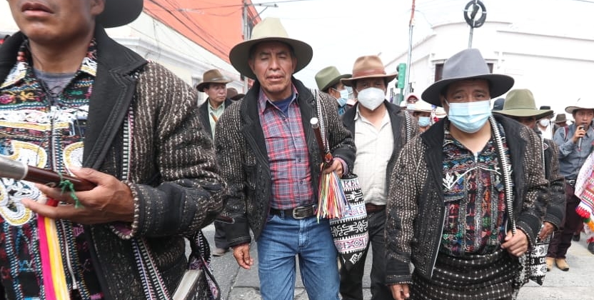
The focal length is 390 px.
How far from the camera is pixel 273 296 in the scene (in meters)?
2.42

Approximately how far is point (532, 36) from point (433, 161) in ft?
48.1

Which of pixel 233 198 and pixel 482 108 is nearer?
pixel 482 108

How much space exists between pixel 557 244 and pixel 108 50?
469 cm

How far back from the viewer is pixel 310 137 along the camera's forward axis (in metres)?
2.47

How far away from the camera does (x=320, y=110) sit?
255 cm

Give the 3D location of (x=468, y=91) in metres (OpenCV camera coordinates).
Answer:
(0.94, -0.32, 2.01)

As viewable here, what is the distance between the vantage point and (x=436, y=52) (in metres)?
16.6

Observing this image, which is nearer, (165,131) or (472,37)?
(165,131)

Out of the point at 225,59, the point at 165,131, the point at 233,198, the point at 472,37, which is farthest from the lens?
the point at 225,59

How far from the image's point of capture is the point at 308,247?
2.50 m

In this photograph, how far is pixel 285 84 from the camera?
2.46 m

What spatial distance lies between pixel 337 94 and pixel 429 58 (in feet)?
42.8

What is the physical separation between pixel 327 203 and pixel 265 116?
67 centimetres

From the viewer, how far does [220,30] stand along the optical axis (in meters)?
30.9

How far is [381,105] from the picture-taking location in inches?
133

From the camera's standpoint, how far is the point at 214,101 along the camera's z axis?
5.83 meters

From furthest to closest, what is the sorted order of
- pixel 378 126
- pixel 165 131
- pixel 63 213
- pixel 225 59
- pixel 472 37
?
pixel 225 59 → pixel 472 37 → pixel 378 126 → pixel 165 131 → pixel 63 213

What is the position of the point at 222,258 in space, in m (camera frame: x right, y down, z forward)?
(-0.78, 1.21, 4.67)

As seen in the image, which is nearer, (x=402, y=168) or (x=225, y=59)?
(x=402, y=168)

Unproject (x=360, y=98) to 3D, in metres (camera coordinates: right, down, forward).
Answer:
(0.57, -0.44, 3.34)

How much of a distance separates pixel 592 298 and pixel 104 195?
4235 mm

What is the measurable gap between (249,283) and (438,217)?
2472 mm
